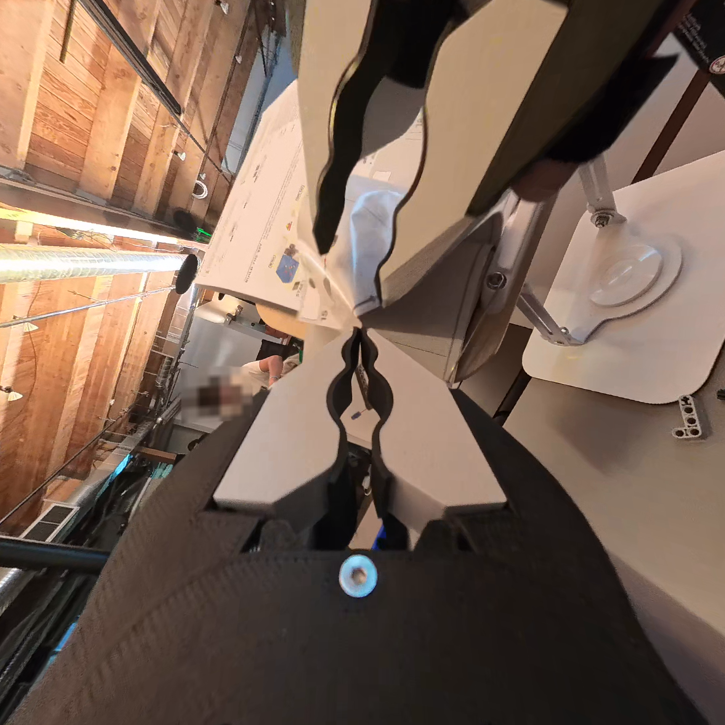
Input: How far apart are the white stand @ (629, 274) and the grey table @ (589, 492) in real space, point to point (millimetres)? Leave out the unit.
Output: 205
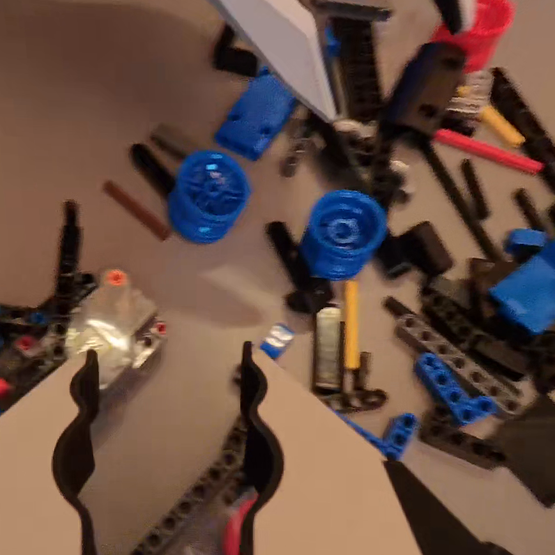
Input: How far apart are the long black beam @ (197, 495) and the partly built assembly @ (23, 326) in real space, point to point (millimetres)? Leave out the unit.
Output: 88
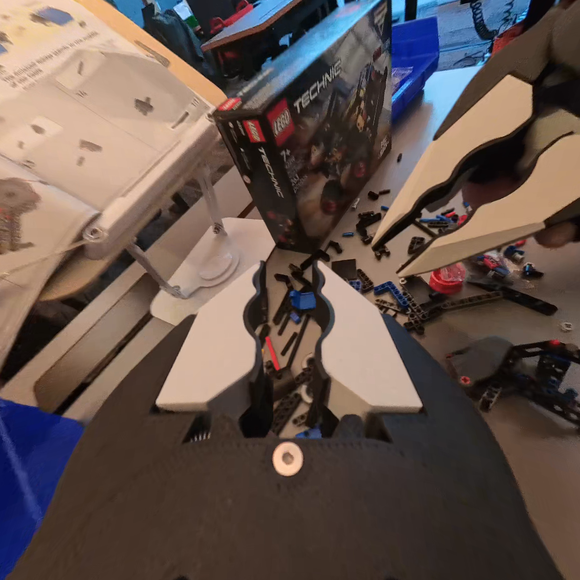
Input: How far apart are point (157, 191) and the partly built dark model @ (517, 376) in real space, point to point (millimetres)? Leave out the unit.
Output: 353
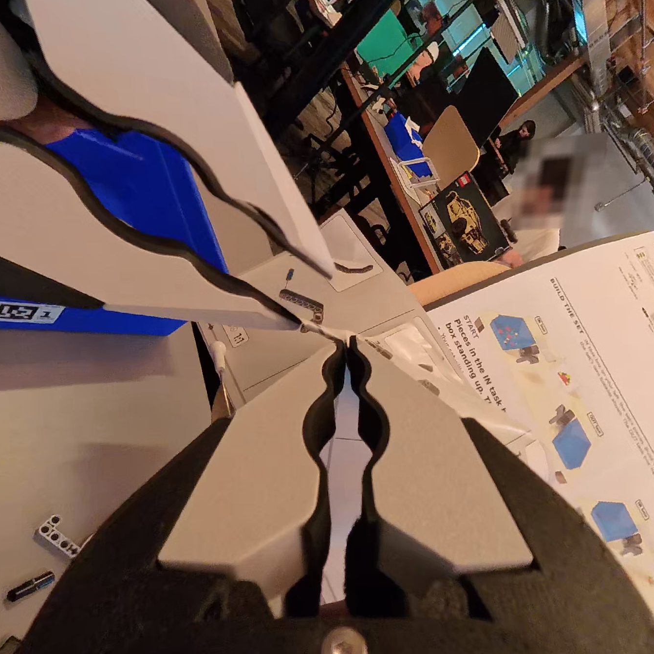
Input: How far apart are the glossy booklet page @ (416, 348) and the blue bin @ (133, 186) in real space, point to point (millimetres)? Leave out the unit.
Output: 400
